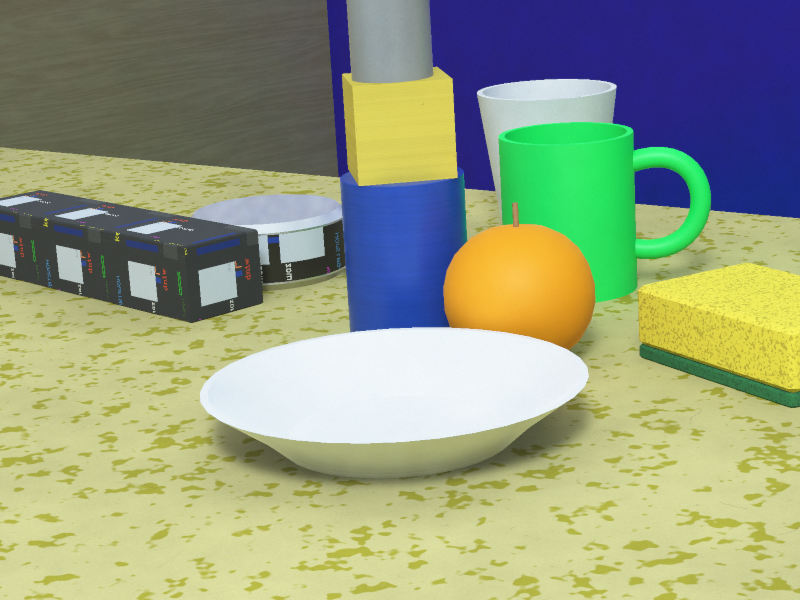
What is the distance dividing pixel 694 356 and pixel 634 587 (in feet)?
0.717

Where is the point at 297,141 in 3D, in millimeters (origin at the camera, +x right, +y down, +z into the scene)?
(-266, -412, 4876)

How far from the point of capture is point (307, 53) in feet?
15.950

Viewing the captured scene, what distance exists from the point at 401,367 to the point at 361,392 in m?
0.022

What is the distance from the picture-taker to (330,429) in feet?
2.382

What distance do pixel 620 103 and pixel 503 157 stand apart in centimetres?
346.1

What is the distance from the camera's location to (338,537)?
627mm

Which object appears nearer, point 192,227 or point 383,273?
point 383,273

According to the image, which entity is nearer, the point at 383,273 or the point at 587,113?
the point at 383,273

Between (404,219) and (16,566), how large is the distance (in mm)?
263

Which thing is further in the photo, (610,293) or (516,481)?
(610,293)

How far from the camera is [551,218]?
89.4 centimetres

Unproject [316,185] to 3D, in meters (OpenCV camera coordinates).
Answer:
(-0.055, -0.075, 1.235)

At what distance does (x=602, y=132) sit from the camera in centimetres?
93.6

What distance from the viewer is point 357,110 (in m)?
0.807

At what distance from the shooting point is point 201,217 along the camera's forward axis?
0.981m

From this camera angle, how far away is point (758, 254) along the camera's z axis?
3.211 feet
